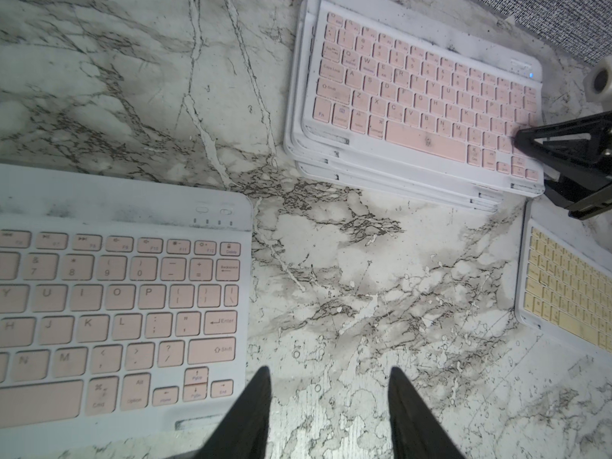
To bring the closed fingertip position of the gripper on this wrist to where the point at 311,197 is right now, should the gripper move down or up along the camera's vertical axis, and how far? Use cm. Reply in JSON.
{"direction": "up", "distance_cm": 7.7}

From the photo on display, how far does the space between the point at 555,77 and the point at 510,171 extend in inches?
10.93

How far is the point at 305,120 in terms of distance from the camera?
0.20 meters

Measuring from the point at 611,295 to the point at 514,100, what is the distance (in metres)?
0.31

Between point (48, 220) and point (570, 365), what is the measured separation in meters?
0.51

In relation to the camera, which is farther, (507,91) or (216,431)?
(507,91)

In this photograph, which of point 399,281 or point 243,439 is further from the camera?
point 399,281

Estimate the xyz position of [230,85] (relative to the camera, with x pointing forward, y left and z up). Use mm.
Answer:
(215, 60, 109)

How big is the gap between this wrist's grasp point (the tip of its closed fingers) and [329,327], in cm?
11.4

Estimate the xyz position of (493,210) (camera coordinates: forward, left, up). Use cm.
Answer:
(27.6, -21.2, 2.0)

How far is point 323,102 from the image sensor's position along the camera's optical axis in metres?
0.21

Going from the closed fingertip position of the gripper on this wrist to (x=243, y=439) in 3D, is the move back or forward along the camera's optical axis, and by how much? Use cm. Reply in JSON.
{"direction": "back", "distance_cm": 2.9}

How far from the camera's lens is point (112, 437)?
0.16 metres

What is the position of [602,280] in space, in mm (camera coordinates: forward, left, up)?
(328, -417, -66)

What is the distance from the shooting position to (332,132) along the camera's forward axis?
0.21m

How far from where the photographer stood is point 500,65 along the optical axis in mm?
273

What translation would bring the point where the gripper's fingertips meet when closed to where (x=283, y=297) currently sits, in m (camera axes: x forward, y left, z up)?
(0.106, 0.024, 0.003)

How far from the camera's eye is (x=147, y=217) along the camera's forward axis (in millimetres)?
179

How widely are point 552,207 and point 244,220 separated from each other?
0.39 m

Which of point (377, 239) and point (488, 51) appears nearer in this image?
point (377, 239)

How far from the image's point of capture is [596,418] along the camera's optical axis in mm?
282

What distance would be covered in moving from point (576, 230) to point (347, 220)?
1.159 feet

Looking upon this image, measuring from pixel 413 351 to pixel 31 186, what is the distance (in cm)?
29.3

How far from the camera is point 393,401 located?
2.92 inches

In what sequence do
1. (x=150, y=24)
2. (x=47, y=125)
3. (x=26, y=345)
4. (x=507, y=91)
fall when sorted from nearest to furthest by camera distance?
(x=26, y=345), (x=47, y=125), (x=150, y=24), (x=507, y=91)

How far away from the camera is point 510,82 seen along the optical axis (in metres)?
0.27

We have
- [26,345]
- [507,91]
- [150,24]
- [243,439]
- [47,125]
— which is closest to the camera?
[243,439]
